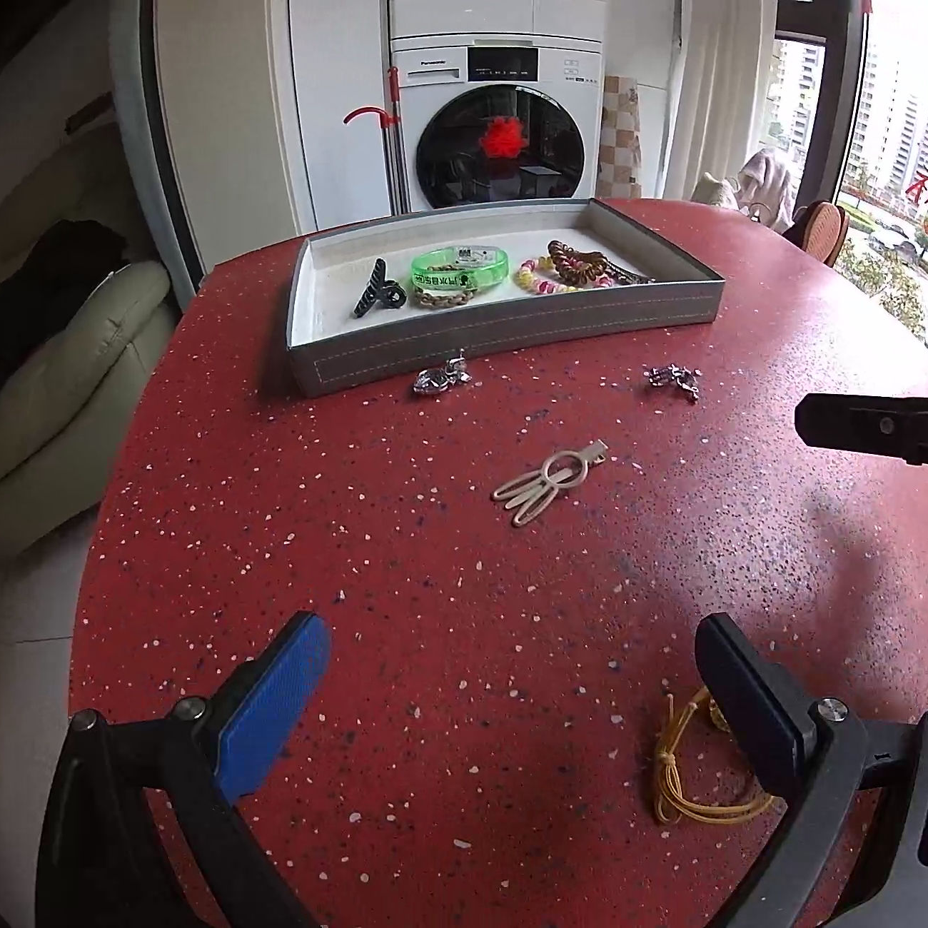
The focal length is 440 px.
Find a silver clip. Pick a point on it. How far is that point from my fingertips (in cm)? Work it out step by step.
Where the fingertips would meet: at (511, 603), depth ≈ 13.1 cm
Silver clip: at (532, 491), depth ≈ 19.1 cm
Ahead = object depth − fingertip depth = 19.1 − 13.1 = 6.0 cm
Right of the fingertips ≈ 0.9 cm
Down from the fingertips ≈ -3.3 cm
Distance = √(ahead² + right² + down²) = √(6.0² + 0.9² + (-3.3)²) = 6.9 cm
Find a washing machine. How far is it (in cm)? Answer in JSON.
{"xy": [500, 114], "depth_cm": 89.6}
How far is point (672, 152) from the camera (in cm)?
98.7
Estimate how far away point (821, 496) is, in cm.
19.2
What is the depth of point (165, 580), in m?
0.162
